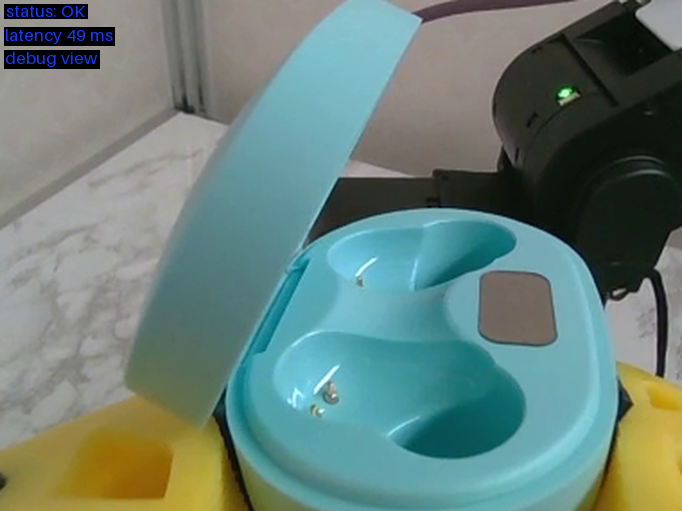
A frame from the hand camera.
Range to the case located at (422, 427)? 84 mm.
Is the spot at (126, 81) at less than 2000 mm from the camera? Yes.
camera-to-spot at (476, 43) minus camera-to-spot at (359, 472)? 654 mm.
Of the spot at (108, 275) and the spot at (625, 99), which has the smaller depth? The spot at (625, 99).
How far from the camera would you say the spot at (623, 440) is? 74 mm.
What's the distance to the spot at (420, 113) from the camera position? 801 mm.
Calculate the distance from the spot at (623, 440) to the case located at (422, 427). 23 mm.
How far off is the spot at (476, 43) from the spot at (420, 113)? 112 mm.
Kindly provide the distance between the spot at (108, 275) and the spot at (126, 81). 299 mm.
